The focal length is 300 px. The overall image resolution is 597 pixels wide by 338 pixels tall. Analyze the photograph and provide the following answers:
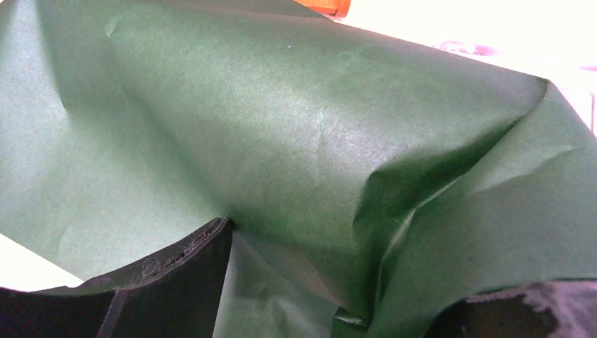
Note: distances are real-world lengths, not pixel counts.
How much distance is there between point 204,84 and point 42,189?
142mm

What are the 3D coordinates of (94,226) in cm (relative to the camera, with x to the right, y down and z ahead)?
(-13.0, 3.4, 18.8)

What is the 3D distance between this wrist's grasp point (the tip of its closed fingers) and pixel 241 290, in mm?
47

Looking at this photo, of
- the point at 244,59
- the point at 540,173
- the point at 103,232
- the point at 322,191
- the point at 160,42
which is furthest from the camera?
the point at 103,232

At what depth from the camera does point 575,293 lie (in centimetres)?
3.2

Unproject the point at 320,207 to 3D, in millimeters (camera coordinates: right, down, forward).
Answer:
(7, 14, 122)

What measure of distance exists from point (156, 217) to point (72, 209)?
61 mm

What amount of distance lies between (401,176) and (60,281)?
210 millimetres

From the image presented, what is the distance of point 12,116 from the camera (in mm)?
198

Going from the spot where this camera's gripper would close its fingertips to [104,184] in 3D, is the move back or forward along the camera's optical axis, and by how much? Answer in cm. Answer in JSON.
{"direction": "forward", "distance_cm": 4.6}

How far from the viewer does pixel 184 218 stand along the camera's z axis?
0.177m

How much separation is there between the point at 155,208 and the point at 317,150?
117mm

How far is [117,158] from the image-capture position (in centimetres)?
19.4

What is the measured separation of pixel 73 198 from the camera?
195mm

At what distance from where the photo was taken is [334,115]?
4.89 inches

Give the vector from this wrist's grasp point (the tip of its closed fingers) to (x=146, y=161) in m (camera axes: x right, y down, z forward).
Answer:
(-0.089, -0.030, 0.038)

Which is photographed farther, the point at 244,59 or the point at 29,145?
the point at 29,145

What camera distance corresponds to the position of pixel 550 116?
0.104 meters

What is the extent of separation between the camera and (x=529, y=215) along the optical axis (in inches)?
3.06

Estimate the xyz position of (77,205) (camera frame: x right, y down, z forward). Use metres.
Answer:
(-0.145, 0.022, 0.193)

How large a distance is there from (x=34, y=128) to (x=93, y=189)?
6.0 centimetres

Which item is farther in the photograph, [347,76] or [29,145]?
[29,145]

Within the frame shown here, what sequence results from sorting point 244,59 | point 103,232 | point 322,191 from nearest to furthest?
point 322,191 < point 244,59 < point 103,232

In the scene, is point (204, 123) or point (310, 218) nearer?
point (310, 218)

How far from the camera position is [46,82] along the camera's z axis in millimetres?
202

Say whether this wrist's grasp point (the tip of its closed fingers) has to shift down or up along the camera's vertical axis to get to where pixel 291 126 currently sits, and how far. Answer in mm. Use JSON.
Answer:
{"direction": "up", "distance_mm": 43}

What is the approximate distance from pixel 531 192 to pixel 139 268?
0.362 feet
